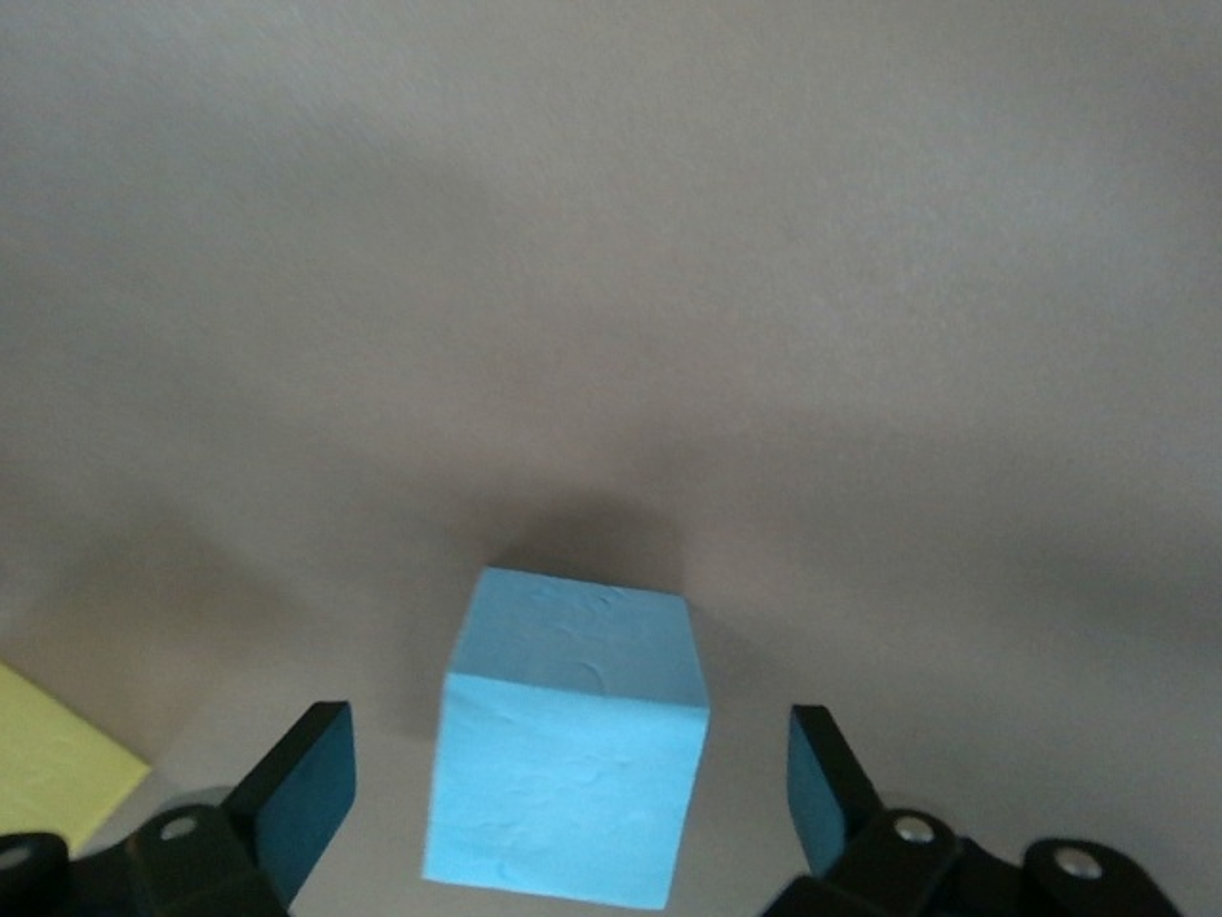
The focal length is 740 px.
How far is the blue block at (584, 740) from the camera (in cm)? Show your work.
Physical size ~ 5.9 cm
Edges: (442, 721), (699, 756)
Apparent size = sqrt((699 - 442)**2 + (756 - 721)**2) = 259 px
Depth = focal length * physical size / apparent size = 740 * 5.9 / 259 = 16.9 cm
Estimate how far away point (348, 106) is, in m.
0.185
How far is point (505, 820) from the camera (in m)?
0.172
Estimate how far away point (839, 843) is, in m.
0.115
